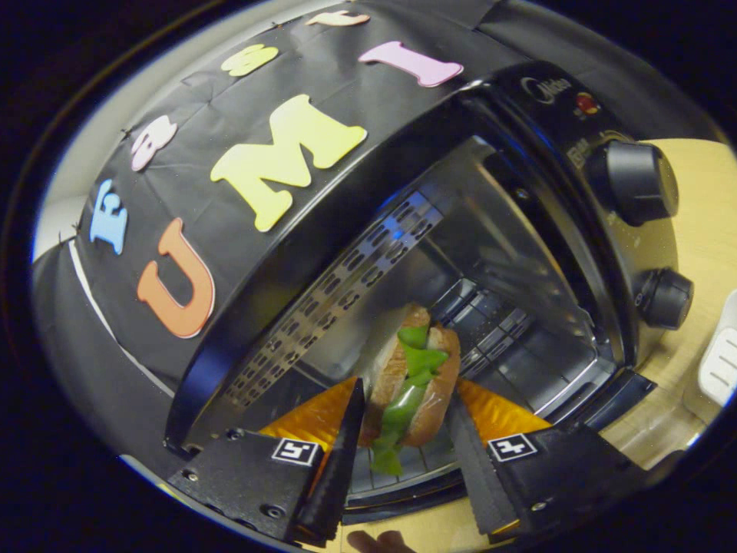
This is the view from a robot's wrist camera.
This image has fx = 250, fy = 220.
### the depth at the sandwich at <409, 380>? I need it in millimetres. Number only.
97

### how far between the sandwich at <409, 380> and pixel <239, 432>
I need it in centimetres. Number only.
7.3

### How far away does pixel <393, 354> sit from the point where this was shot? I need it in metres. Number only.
0.102

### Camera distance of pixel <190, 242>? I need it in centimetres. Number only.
53.4

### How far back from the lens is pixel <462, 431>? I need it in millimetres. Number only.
71

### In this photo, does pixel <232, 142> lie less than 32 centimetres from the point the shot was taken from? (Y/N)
N.

